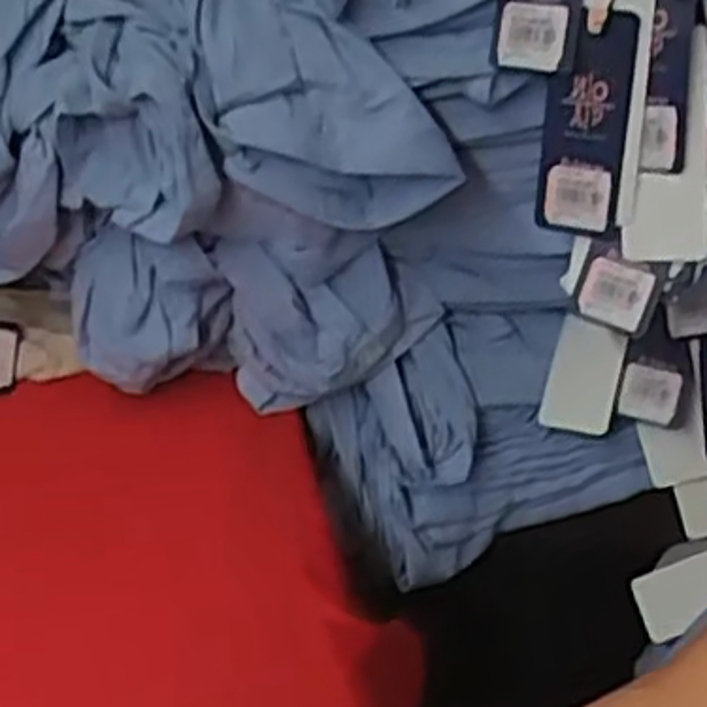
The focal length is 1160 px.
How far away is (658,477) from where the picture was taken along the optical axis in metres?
0.73

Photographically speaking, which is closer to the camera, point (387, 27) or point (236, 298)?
point (387, 27)

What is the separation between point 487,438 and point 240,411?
15.9cm

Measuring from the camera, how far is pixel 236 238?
0.64 metres

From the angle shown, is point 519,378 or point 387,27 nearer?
point 387,27

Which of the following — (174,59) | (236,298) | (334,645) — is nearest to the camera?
(334,645)

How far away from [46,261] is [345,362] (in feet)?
0.59

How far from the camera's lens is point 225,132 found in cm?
58.9

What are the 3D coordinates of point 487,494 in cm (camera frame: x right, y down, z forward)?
(8.4, 8.9, 73.0)

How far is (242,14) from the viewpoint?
0.57 metres

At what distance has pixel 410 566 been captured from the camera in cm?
72.9

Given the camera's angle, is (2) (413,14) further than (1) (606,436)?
No

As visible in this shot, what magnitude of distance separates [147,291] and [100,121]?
0.10 metres

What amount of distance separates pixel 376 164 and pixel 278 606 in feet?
0.74

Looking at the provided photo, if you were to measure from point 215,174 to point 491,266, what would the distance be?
0.19 meters

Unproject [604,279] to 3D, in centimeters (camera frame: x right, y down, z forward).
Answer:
(13.4, -3.9, 61.6)

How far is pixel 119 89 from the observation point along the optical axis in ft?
1.92

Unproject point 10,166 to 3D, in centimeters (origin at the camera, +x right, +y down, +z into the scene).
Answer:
(-18.0, -9.8, 61.7)

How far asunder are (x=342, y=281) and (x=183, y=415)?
0.422 feet

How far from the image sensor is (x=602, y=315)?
62.1 centimetres

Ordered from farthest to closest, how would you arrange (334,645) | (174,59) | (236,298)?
1. (236,298)
2. (174,59)
3. (334,645)

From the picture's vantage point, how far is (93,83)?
589mm

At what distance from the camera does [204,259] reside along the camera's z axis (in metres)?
0.63
